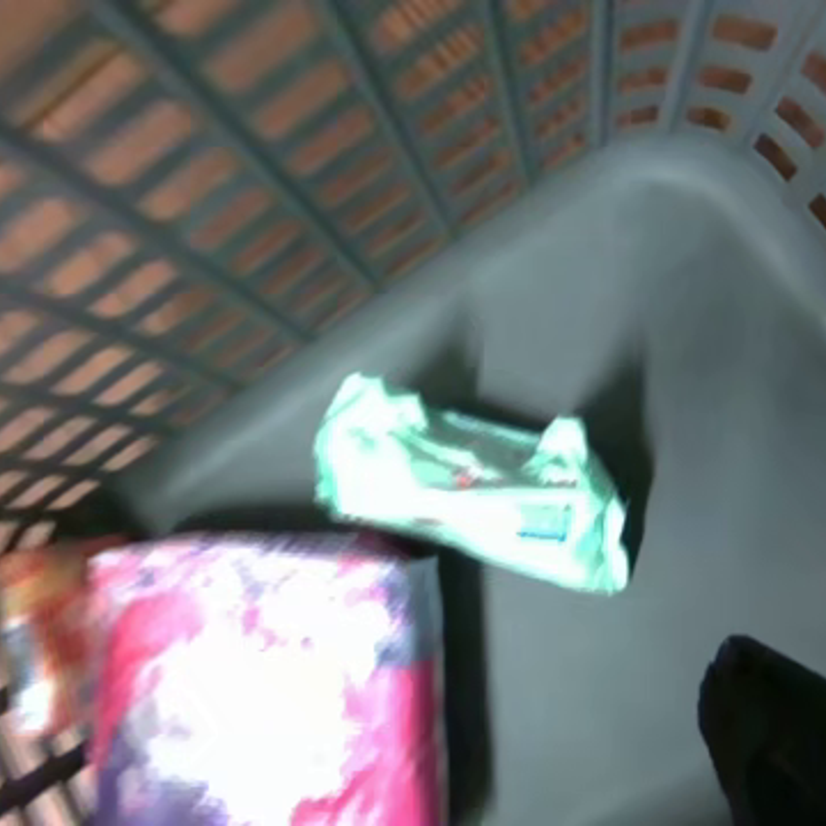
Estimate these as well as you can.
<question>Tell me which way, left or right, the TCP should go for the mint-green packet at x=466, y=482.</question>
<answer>right</answer>
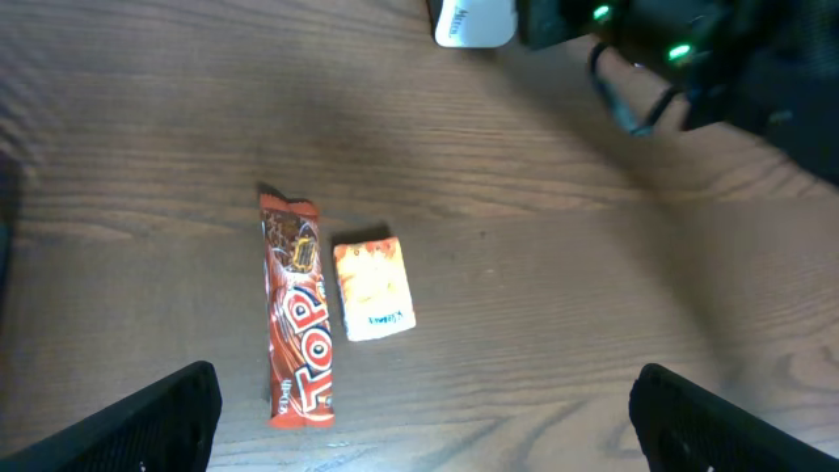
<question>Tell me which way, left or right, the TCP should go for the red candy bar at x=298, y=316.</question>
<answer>left</answer>
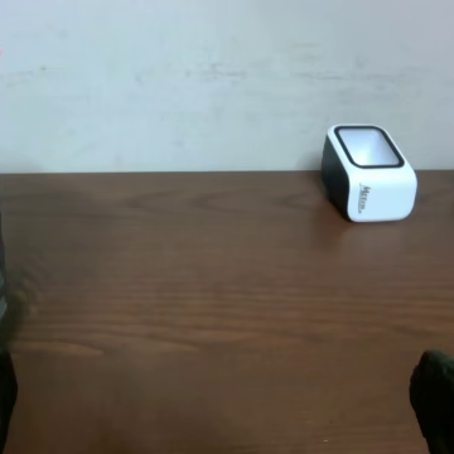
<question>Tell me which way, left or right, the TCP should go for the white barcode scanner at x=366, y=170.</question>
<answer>right</answer>
